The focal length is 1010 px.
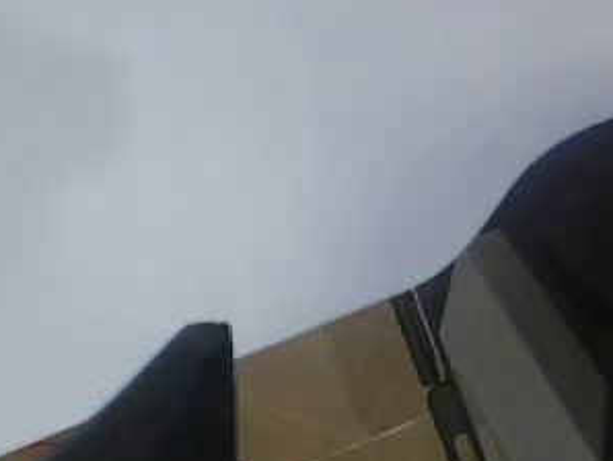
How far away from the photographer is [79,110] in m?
0.28

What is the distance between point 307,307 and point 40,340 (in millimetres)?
75

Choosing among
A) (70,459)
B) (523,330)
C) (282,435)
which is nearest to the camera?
(70,459)

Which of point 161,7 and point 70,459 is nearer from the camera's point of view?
point 70,459

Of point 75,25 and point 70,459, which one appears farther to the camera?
point 75,25

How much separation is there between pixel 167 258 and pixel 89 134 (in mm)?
40

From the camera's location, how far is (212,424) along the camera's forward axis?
11.0 centimetres

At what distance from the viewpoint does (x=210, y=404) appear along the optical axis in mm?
109

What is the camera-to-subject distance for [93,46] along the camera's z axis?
0.28 meters

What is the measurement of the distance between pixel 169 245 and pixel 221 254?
0.047ft

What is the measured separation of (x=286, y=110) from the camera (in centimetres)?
28.0

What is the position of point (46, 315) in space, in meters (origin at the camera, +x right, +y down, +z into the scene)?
(-0.072, 0.023, 0.296)

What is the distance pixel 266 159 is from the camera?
28.4 cm

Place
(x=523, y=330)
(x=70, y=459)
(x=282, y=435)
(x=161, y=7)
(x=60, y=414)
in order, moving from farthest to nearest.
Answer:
(x=282, y=435), (x=523, y=330), (x=60, y=414), (x=161, y=7), (x=70, y=459)

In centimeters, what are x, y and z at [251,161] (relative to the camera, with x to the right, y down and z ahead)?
(-1.5, -1.9, 28.4)

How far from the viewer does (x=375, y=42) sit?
10.84 inches

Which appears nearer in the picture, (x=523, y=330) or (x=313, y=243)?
(x=313, y=243)

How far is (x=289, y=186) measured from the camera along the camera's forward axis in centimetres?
28.6

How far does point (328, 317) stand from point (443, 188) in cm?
5.0

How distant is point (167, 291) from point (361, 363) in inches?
32.50

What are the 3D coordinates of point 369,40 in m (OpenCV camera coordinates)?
(0.017, -0.052, 0.275)

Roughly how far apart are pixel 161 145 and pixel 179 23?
0.111ft

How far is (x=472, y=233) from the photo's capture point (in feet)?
0.95
